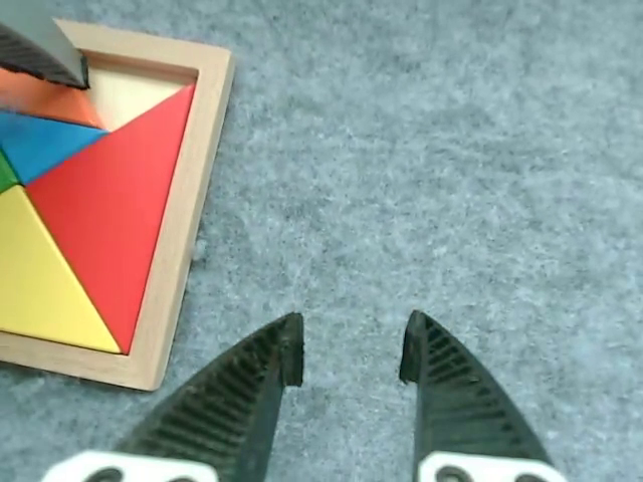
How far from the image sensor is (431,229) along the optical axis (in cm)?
16.1

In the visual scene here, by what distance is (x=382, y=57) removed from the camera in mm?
170

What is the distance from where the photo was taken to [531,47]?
170mm

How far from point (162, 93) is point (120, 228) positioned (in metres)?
0.052

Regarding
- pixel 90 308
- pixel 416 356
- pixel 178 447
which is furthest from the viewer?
pixel 90 308

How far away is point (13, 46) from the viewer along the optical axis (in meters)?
0.129

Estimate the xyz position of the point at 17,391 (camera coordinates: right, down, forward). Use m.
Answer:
(-0.107, 0.051, 0.154)

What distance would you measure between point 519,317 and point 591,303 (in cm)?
2.5

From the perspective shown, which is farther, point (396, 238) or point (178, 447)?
point (396, 238)

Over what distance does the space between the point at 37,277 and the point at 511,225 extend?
0.532 ft

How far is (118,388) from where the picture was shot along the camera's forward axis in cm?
15.3

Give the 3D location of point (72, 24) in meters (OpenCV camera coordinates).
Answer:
(-0.094, -0.079, 0.164)

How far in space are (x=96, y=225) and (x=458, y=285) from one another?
0.410ft

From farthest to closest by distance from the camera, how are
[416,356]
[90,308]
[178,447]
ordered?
[90,308], [416,356], [178,447]

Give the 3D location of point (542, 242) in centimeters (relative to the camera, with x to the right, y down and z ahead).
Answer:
(7.3, 0.0, 16.0)

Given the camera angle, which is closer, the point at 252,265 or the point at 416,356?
the point at 416,356

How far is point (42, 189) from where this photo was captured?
15.4 cm

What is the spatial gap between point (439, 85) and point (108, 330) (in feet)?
0.471

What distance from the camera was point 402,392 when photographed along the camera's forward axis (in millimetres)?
153

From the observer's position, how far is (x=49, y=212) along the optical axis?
15.3 centimetres

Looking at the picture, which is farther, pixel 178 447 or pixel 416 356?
pixel 416 356

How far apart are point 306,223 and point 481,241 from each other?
0.062 m

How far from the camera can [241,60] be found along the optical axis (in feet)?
0.558
